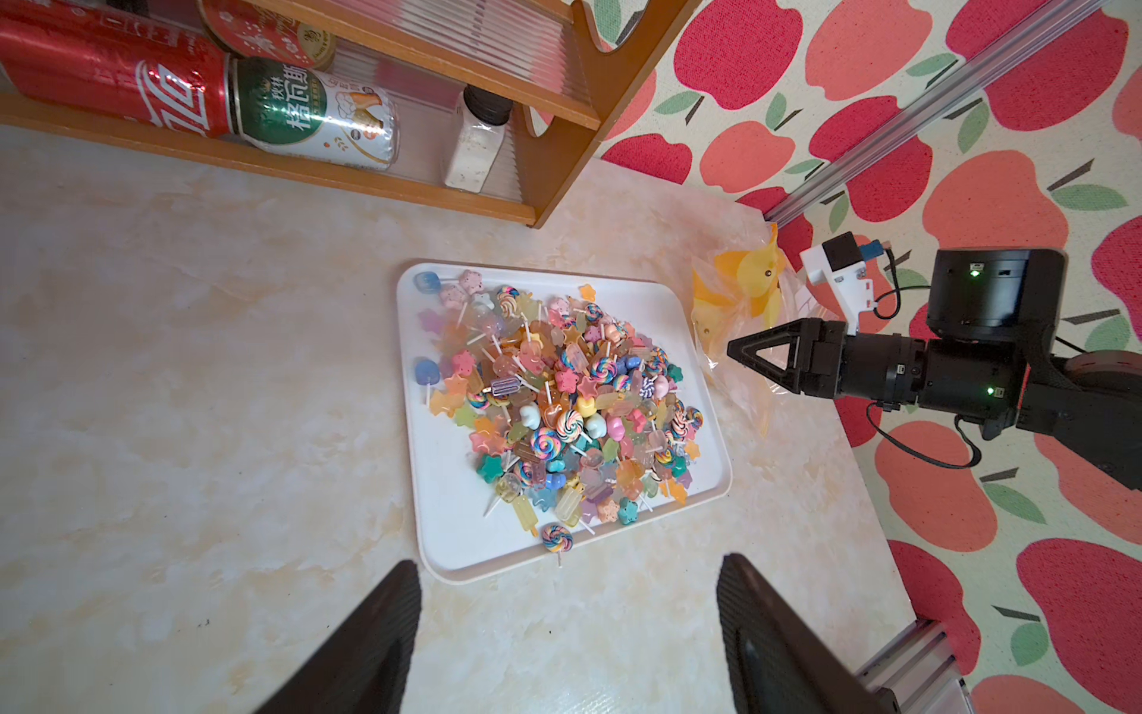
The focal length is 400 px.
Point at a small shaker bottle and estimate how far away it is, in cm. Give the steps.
Pixel: (482, 107)
Endpoints: (455, 134), (499, 147)
Apparent size = √((499 − 455)² + (147 − 134)²) = 46 px
Actual size ≈ 4.1 cm
Distance = focal length × actual size ÷ apparent size = 400 × 4.1 ÷ 46 = 35.7 cm
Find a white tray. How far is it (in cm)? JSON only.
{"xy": [470, 546], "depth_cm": 33.1}
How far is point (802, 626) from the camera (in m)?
0.07
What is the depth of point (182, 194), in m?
0.32
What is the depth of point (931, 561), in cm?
64.5
